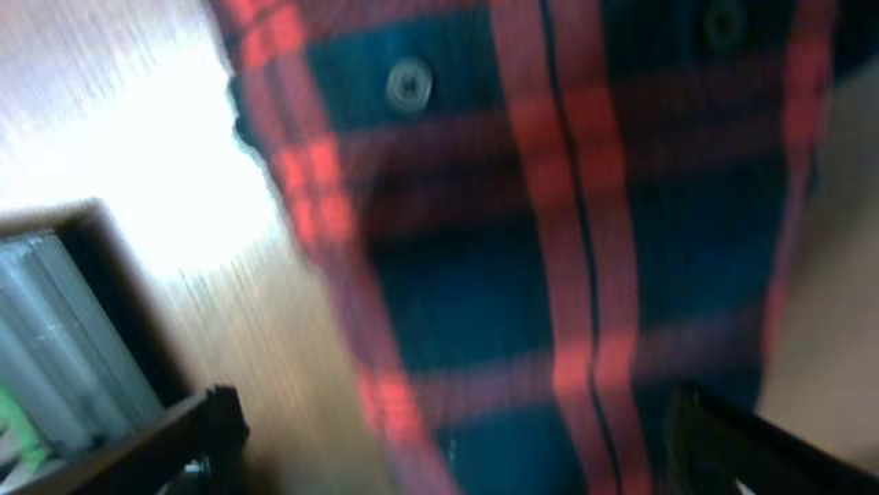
gripper lateral delta to the garment at (547,219) (inches): 1.2 to the right
gripper advance to level with the garment at (547,219) (inches): 1.9
Up/down to aim the jaws at the garment at (547,219) (camera frame): up
